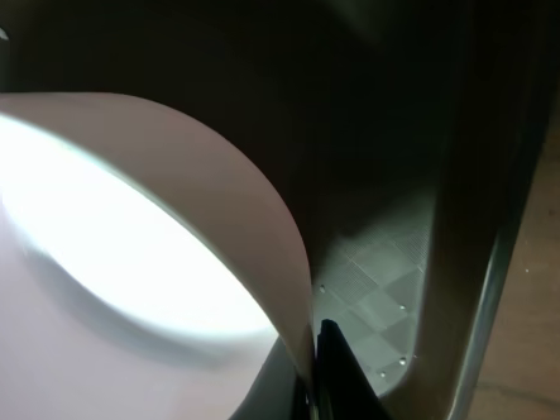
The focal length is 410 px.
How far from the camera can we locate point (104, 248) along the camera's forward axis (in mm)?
128

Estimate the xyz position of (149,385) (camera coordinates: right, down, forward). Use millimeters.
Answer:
(-43, 58, 139)

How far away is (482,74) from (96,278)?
12.5 centimetres

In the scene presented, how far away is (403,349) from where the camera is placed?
123 millimetres

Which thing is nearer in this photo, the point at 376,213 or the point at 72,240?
the point at 376,213

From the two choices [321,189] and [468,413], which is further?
[468,413]

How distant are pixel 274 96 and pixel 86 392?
112mm

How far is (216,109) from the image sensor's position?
10.1 centimetres

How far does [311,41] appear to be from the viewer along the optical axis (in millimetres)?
87

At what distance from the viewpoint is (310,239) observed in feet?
0.37

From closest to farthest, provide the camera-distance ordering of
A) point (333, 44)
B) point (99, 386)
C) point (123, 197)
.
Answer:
point (333, 44) < point (123, 197) < point (99, 386)

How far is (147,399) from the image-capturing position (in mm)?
137

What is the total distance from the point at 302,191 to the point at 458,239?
0.04m

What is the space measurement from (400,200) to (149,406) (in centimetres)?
10.4

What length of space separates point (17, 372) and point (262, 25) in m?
0.12

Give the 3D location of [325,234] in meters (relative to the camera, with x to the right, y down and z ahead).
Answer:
(0.012, 0.007, 0.111)

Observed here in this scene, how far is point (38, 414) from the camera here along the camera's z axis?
129mm

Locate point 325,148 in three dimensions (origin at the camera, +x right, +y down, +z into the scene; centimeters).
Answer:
(1.1, -1.5, 9.9)

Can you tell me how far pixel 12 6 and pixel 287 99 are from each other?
0.237 feet

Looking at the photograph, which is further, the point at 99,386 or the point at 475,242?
the point at 99,386

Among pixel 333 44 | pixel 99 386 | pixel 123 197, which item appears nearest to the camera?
pixel 333 44

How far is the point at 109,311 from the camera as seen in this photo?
142 mm

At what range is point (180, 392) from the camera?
0.14 metres
